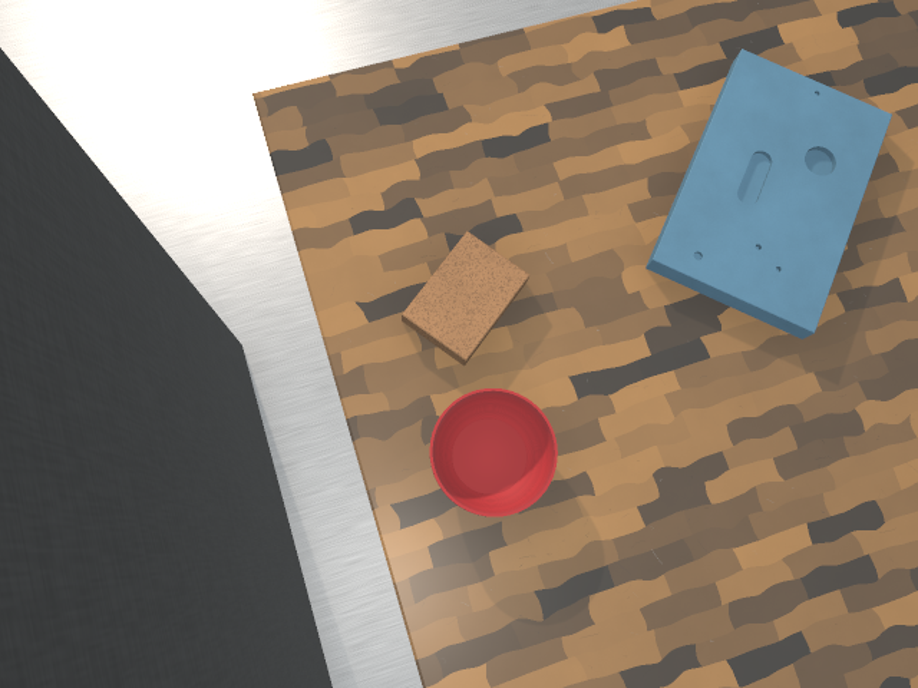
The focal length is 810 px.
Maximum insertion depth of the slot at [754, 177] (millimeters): 4
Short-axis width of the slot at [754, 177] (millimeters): 17
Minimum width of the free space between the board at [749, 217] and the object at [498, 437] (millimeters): 147
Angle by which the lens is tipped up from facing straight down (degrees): 15
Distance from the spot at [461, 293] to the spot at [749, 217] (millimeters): 230
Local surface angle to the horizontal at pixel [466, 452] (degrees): 0
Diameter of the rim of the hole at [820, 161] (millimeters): 25
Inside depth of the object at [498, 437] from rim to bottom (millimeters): 30
